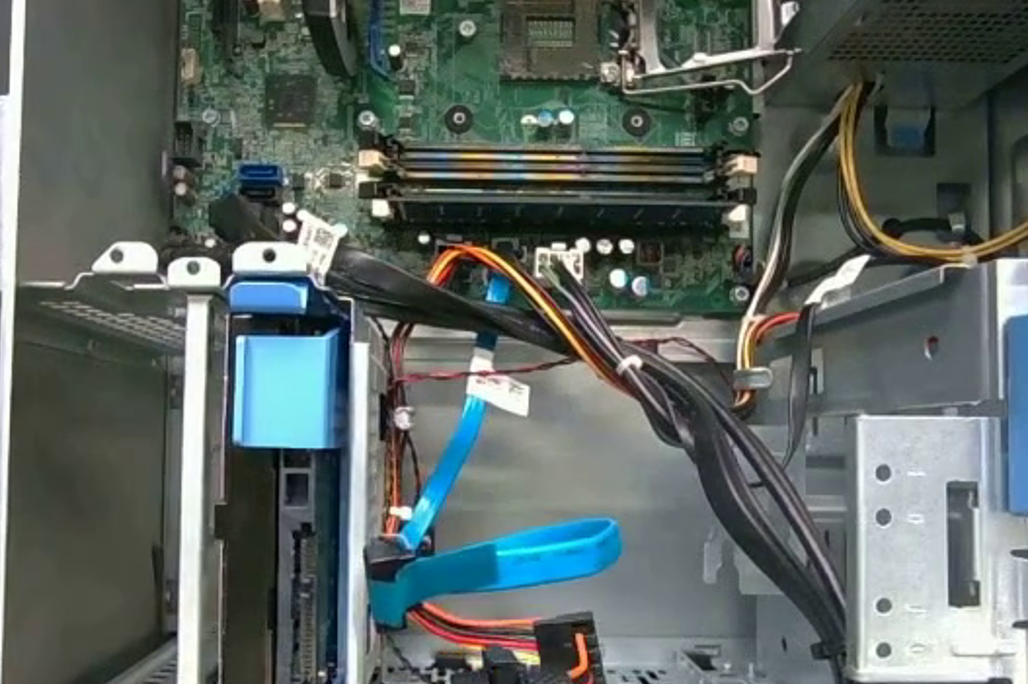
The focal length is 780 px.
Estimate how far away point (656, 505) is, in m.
0.337
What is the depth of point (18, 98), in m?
0.173
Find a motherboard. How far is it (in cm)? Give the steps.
Position in the image: (408, 88)
Opposite edges: (176, 123), (753, 123)
Apparent span = 753 − 176 = 577 px
True span ≈ 24.1 cm
Distance from the camera = focal length × true span / apparent span = 780 × 24.1 / 577 = 32.6 cm
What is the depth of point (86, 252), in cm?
22.7
